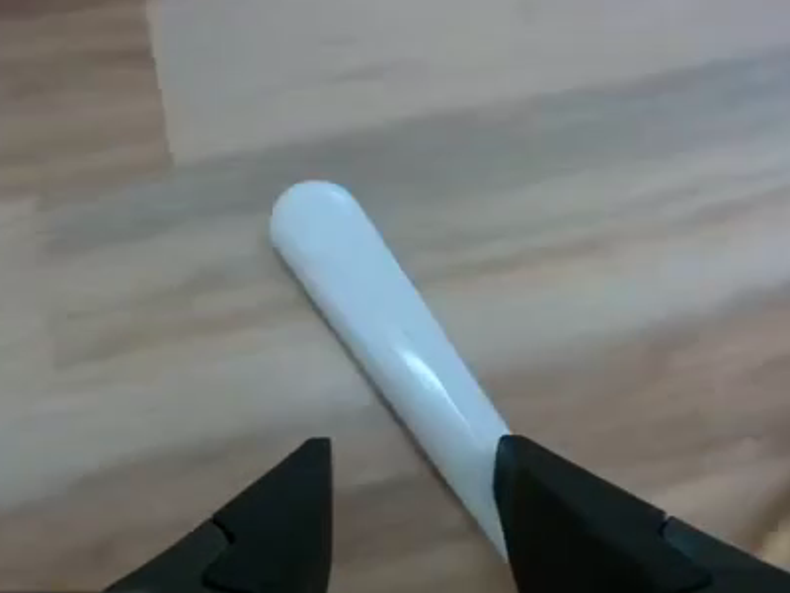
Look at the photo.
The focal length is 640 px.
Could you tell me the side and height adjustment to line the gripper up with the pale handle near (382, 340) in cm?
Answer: Left 0.6 centimeters, then up 1.9 centimeters
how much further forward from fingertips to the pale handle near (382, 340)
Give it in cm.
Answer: Around 1.2 centimeters
